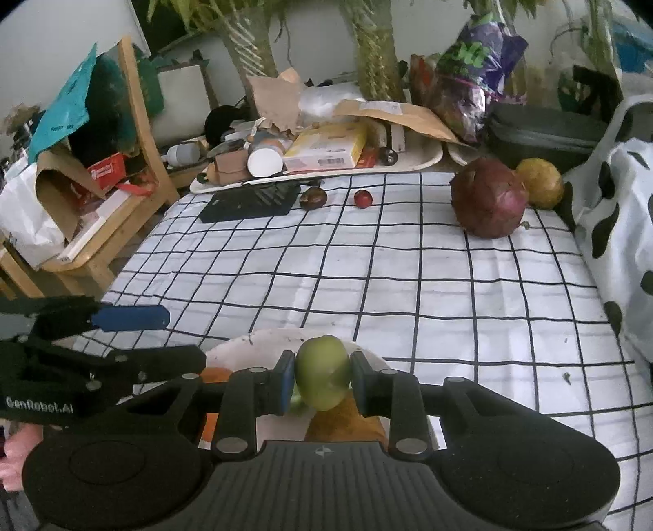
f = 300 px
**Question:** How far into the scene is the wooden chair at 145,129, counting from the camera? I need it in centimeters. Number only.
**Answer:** 70

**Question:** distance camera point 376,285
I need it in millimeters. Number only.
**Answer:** 266

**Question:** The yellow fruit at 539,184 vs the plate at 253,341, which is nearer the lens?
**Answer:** plate

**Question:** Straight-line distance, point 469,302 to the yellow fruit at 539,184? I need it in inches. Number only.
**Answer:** 7

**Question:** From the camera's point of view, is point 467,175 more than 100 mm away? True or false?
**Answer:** True.

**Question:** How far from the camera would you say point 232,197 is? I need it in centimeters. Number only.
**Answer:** 43

